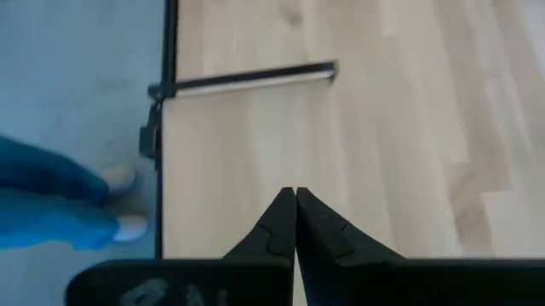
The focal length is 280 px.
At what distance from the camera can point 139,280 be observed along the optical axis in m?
0.034

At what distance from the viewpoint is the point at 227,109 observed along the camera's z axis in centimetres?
31.9

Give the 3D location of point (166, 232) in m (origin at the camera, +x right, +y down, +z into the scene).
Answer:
(-0.111, 0.085, 0.292)

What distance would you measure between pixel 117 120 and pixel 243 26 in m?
1.095

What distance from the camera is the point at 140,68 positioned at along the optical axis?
1403 millimetres

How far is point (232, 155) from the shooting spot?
0.306m

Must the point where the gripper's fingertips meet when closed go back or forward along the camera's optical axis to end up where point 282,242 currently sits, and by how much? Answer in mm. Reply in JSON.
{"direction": "back", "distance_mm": 47}

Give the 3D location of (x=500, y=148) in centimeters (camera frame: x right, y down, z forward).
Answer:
(35.7, -0.6, 42.4)

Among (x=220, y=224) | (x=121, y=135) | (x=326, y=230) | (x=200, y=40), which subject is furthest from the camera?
(x=121, y=135)

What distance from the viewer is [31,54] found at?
1.489 metres

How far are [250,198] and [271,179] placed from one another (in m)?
0.029

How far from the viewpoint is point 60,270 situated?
3.978 ft

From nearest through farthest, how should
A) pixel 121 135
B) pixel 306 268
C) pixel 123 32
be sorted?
pixel 306 268 → pixel 121 135 → pixel 123 32

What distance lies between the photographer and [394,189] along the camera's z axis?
0.424 meters

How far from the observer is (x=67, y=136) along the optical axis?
1.355m

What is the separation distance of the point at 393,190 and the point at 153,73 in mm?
1324

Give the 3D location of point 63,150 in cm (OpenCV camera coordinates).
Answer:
(-101.8, -1.0, 134.0)

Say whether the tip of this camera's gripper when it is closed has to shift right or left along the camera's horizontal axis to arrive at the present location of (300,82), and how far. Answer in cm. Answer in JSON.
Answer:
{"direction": "right", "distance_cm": 2.3}

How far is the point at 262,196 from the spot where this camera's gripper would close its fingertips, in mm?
186

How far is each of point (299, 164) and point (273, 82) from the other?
0.098 m

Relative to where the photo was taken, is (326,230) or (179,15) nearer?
(326,230)

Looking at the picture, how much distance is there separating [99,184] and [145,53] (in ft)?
2.451

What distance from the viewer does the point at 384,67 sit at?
47.3 centimetres

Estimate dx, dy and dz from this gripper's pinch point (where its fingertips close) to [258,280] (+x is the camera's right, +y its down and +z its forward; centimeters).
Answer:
(-1.2, -0.3, -7.5)

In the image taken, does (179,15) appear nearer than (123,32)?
Yes

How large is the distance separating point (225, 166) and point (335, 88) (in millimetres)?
263
